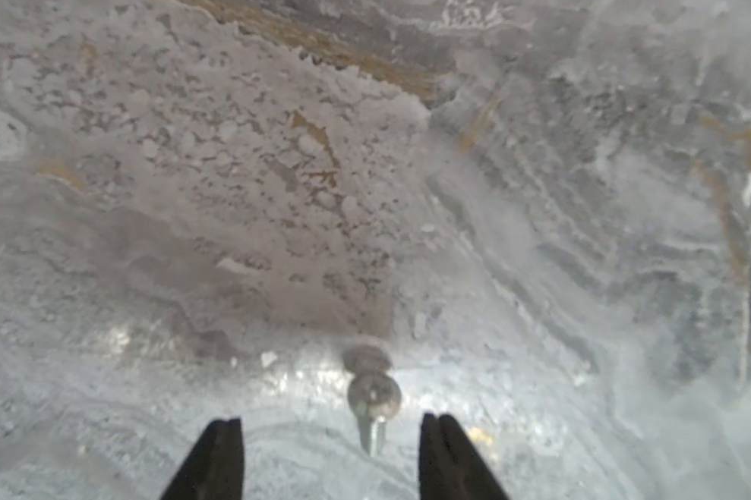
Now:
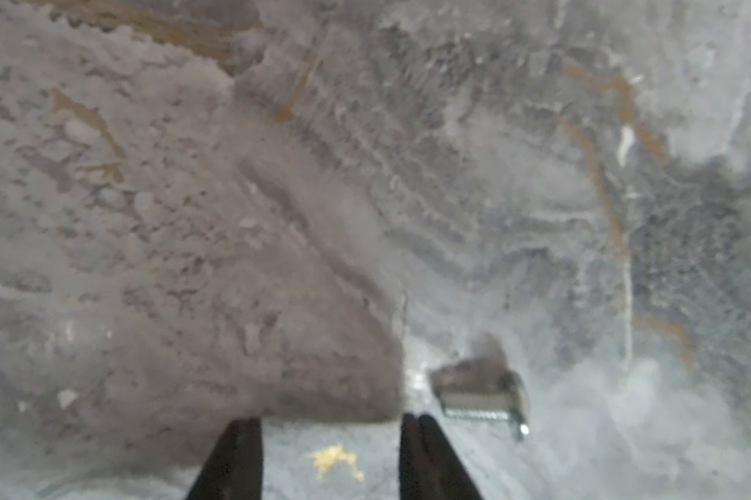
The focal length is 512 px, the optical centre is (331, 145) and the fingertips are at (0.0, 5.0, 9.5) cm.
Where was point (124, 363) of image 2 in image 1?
[316, 335]
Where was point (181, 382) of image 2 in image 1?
[358, 356]
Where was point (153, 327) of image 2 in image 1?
[343, 307]
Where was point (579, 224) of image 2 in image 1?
[705, 254]
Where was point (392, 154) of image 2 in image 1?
[550, 181]
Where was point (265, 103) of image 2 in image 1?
[452, 132]
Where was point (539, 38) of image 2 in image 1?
[681, 93]
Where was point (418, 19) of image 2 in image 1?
[581, 72]
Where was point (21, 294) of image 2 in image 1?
[247, 270]
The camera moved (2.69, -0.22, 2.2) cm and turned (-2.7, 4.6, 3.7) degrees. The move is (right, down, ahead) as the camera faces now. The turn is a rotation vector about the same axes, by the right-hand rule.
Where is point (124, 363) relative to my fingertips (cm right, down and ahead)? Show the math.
Match in image 1: (316, 335)
Lens distortion: small
Corrected for the turn = (316, 335) rotated by (2.7, -4.6, -3.7) degrees = (287, 311)
Disparity in x = 287 - 124 = 163 px
Pixels from centre = 287 - 331 = -44 px
Depth = (focal length * move right - pixels from centre * move ahead) / disparity = (512 * 2.69 - (-44) * 2.2) / 163 = (1377.28 - (-96.8)) / 163 = 1474.08 / 163 = 9.0 cm
Right of the camera ≈ -3.7 cm
Down from the camera ≈ 3.6 cm
From the fingertips = (right, down, depth) - fingertips = (-3.7, 3.6, 9.0) - (0.0, 5.0, 9.5) = (-3.7, -1.4, -0.5) cm
If I closed now, would that point be between the fingertips? maybe
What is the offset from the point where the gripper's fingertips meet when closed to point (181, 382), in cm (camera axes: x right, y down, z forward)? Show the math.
Match in image 1: (358, 356)
Lens distortion: small
Corrected for the turn = (358, 356) rotated by (2.7, -4.6, -3.7) degrees = (329, 327)
Disparity in x = 329 - 181 = 148 px
Pixels from centre = 329 - 331 = -2 px
Depth = (focal length * move right - pixels from centre * move ahead) / disparity = (512 * 2.69 - (-2) * 2.2) / 148 = (1377.28 - (-4.4)) / 148 = 1381.68 / 148 = 9.3 cm
Right of the camera ≈ -2.7 cm
Down from the camera ≈ 4.0 cm
From the fingertips = (right, down, depth) - fingertips = (-2.7, 4.0, 9.3) - (0.0, 5.0, 9.5) = (-2.7, -1.0, -0.2) cm
If I closed now, would that point be between the fingertips? maybe
